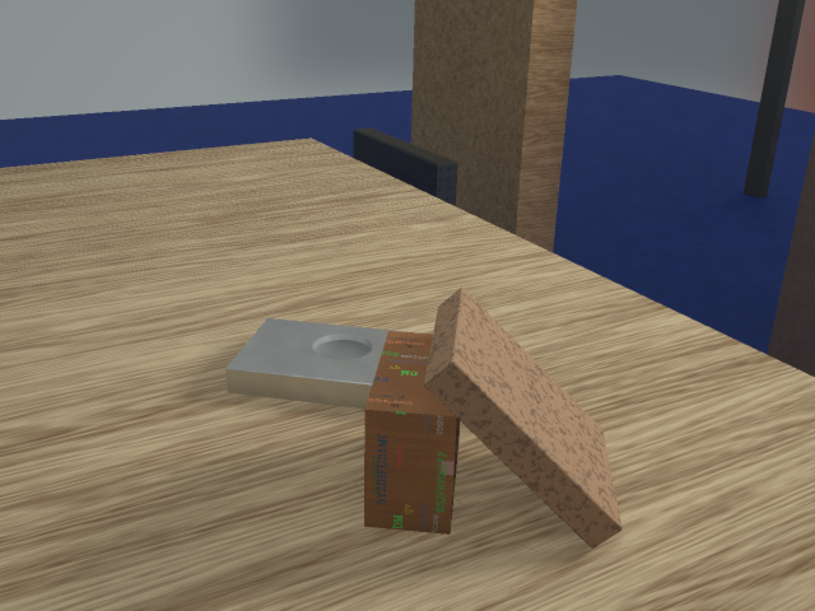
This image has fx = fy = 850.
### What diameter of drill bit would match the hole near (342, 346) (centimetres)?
3.3 cm

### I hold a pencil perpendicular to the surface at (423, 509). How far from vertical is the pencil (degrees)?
90°

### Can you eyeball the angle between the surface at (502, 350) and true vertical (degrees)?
46°

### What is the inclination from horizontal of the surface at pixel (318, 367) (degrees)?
0°

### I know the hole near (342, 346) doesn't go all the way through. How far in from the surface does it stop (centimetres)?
0.4 cm

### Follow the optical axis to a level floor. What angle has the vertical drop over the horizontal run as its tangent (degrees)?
23°

